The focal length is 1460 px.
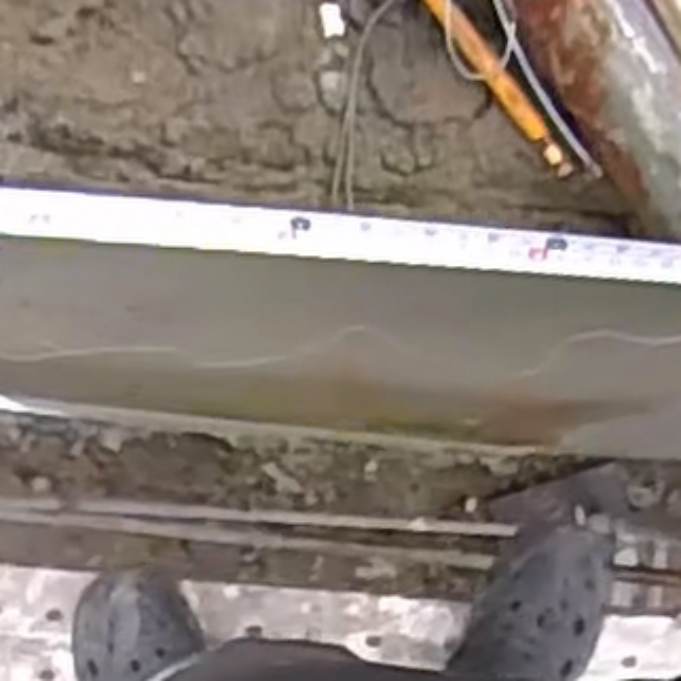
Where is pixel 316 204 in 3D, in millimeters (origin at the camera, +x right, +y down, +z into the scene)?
(-10, -59, 642)

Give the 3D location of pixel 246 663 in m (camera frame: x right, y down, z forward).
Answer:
(-0.044, 0.152, 0.683)

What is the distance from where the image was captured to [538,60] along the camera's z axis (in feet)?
1.95

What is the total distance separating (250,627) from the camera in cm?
144.1

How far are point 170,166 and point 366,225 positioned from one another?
0.348 feet

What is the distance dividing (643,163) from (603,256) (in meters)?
0.04

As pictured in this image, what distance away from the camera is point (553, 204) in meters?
0.65

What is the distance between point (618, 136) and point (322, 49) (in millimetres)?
136

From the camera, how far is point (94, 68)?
2.076 feet

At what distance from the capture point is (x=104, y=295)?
1.07 meters

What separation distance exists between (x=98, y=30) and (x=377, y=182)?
0.13 metres

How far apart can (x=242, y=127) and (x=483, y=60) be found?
10.7 cm

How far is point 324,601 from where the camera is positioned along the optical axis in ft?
4.69

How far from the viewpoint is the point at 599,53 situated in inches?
23.00

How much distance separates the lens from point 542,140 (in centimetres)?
62.7

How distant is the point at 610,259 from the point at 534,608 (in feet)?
2.82

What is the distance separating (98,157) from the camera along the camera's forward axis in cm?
64.1

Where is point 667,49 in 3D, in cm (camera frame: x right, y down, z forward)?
(13.1, -11.6, 58.8)
